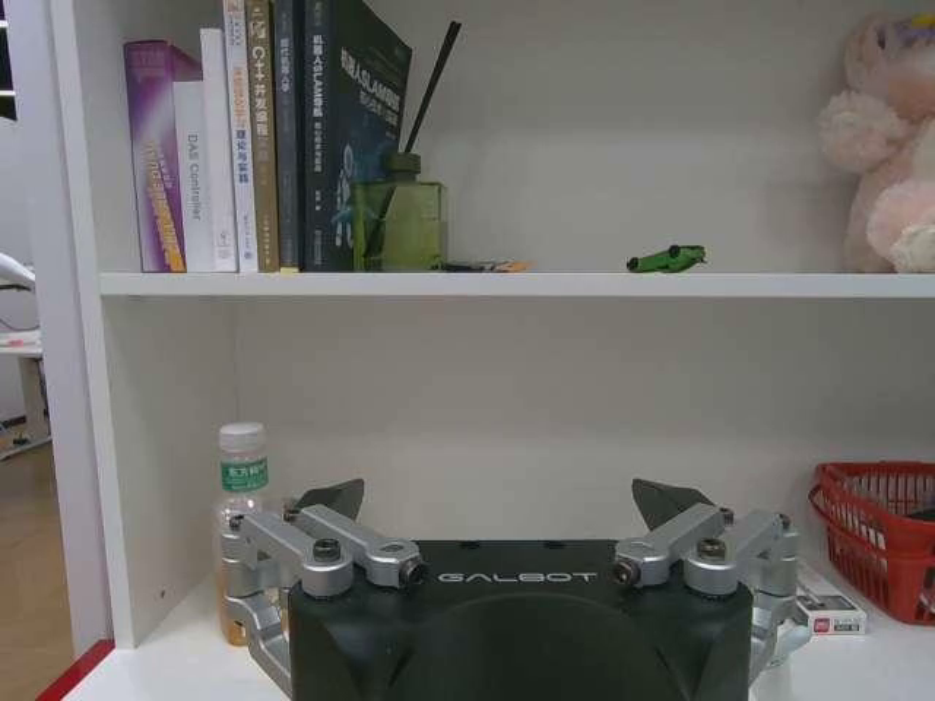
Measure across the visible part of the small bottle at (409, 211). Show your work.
True size ≈ 9.2 cm
Edges: (354, 211), (446, 211)
Size in pixels = 446 - 354 = 92 px
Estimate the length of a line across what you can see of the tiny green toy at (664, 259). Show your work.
True size ≈ 7.6 cm
Edges: (630, 259), (704, 259)
Size in pixels = 704 - 630 = 74 px
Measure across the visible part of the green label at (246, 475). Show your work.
True size ≈ 4.0 cm
Edges: (221, 477), (266, 474)
Size in pixels = √((266 - 221)² + (477 - 474)²) = 45 px
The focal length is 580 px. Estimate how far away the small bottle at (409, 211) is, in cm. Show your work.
Depth = focal length × true size / size in pixels = 580 × 9.2 / 92 = 58.0 cm
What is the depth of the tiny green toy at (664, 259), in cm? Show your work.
Depth = focal length × true size / size in pixels = 580 × 7.6 / 74 = 59.6 cm
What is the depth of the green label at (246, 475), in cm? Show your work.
Depth = focal length × true size / size in pixels = 580 × 4.0 / 45 = 51.6 cm
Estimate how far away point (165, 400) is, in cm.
58.1
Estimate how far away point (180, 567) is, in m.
0.612
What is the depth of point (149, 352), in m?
0.556
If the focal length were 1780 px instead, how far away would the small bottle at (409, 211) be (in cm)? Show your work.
Depth = focal length × true size / size in pixels = 1780 × 9.2 / 92 = 178.0 cm
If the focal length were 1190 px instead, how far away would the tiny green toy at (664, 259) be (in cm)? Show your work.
Depth = focal length × true size / size in pixels = 1190 × 7.6 / 74 = 122.2 cm
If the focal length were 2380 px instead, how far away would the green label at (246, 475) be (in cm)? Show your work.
Depth = focal length × true size / size in pixels = 2380 × 4.0 / 45 = 211.6 cm
